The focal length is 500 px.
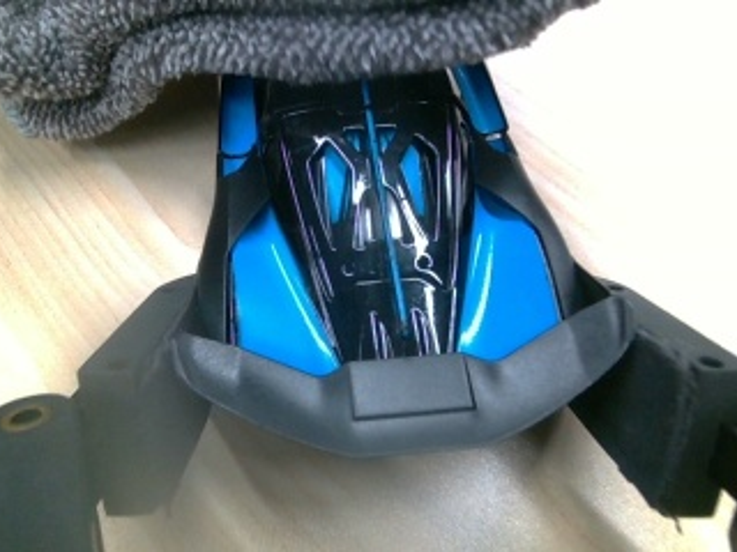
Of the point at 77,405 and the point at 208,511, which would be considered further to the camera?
the point at 208,511

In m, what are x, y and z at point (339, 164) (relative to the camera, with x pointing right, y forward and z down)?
(-0.005, 0.093, -0.021)

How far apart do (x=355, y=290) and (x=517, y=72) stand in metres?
0.107

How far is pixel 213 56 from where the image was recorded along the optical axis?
0.303ft

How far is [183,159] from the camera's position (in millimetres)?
133

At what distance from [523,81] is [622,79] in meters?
0.030

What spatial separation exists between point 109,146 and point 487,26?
105mm

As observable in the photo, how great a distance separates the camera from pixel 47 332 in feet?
0.351

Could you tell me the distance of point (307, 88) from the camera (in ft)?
0.324

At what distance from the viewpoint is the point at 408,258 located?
8.5cm

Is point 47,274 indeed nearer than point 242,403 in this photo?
No

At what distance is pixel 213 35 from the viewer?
0.091 m

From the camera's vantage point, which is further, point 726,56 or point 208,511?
point 726,56

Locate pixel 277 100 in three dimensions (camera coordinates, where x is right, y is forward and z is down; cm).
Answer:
(-1.9, 10.0, -3.6)

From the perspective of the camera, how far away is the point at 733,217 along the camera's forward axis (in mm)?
129

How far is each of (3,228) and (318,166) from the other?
87 mm

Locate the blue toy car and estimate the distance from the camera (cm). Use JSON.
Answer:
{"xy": [388, 231], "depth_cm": 8.7}

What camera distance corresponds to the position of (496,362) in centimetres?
7.5
